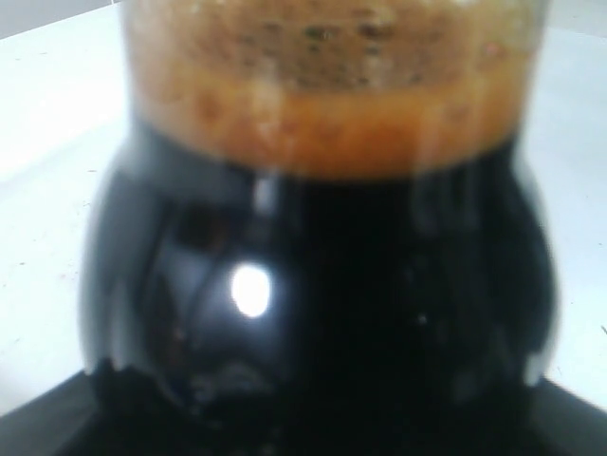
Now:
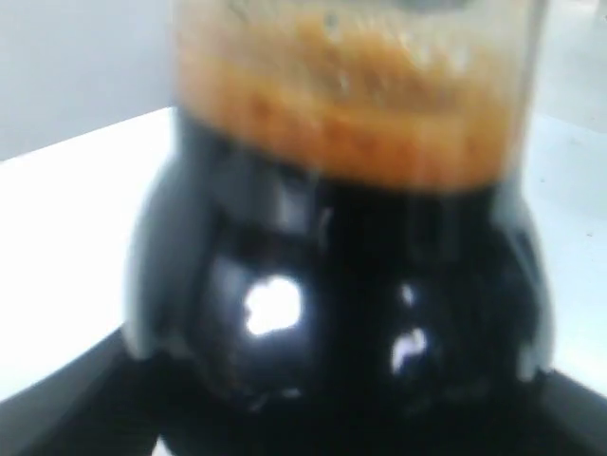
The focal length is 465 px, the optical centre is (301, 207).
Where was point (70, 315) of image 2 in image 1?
[24, 133]
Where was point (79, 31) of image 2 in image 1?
out of view
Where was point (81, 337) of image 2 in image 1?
[33, 142]
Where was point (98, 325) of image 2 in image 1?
[45, 136]
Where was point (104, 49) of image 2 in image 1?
out of view
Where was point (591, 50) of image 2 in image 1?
out of view
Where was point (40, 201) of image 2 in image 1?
out of view
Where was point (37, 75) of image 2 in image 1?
out of view
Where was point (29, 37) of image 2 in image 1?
out of view
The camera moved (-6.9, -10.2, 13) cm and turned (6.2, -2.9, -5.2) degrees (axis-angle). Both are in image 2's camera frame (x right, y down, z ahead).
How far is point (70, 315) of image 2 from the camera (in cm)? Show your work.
In image 1: (24, 133)
Lens distortion: small
Without the rotation = (24, 133) rotated by (-6.2, 2.9, 5.2) degrees = (64, 163)
Disparity in y = 163 - 315 = -152 px
Pixels from centre = 163 - 207 = -44 px
Depth = (focal length × move down - pixels from centre × move ahead) / disparity = (465 × (-10.2) - (-44) × 13) / (-152) = (-4743 - (-572)) / (-152) = -4171 / (-152) = 27.4 cm
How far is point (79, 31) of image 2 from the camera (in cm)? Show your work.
In image 1: out of view, so can't triangulate
Depth ≈ 71.4 cm
